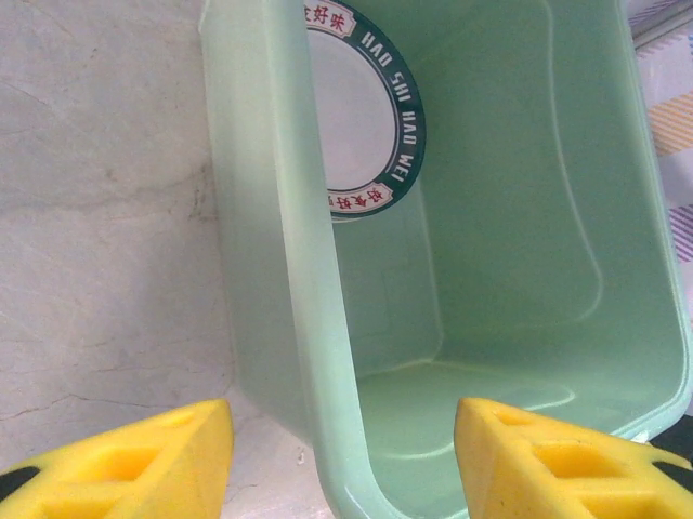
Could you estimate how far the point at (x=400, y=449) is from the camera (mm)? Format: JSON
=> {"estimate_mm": 204}
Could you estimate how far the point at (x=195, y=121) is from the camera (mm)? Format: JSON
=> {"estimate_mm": 316}
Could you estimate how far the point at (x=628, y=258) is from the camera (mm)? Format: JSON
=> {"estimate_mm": 274}
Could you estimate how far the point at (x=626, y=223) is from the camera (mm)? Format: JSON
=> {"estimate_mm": 274}
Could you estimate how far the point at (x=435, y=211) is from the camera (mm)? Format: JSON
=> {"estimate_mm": 407}
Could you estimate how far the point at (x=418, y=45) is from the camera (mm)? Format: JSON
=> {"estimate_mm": 396}
